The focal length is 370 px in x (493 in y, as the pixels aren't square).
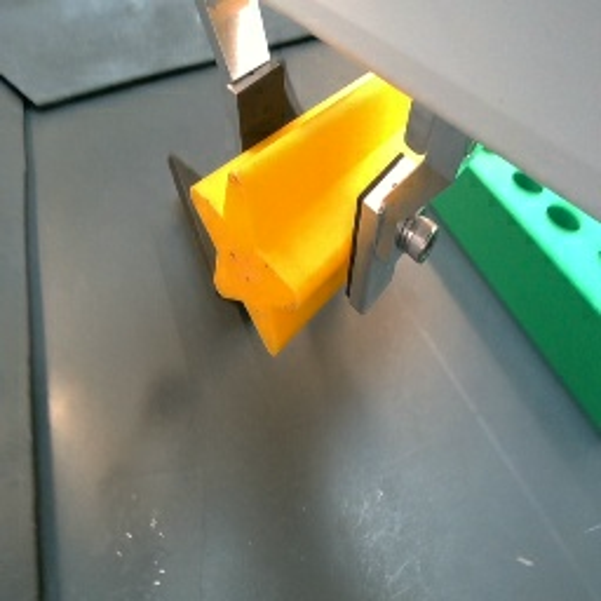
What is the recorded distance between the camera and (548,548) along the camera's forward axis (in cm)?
19.3

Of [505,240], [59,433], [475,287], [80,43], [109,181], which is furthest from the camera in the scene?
[80,43]

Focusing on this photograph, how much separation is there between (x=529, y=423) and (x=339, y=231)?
180mm

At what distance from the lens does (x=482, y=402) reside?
233 millimetres

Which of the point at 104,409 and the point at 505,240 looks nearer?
the point at 104,409

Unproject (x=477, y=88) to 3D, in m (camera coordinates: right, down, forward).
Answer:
(0.031, -0.027, 0.062)

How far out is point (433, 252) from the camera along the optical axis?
11.69 inches

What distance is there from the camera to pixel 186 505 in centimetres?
20.2

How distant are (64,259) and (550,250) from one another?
13.81 inches

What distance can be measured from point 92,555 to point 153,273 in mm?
149

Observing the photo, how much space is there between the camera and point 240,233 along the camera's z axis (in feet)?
0.408

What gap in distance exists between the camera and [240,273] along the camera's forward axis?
0.135 m

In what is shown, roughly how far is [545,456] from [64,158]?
43.4 cm

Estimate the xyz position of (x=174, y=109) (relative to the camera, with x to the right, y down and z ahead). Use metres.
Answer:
(-0.129, -0.156, 0.396)

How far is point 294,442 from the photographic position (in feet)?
0.723

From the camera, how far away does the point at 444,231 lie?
309mm

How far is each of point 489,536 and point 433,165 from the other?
165 millimetres

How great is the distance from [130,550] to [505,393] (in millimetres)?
235

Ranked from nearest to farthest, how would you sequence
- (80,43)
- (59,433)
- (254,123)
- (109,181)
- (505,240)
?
(254,123)
(59,433)
(505,240)
(109,181)
(80,43)

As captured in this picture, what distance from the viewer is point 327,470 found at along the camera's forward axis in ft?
0.696

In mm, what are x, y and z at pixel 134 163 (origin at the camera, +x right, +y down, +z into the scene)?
(-152, -99, 350)

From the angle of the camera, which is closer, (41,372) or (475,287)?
(41,372)
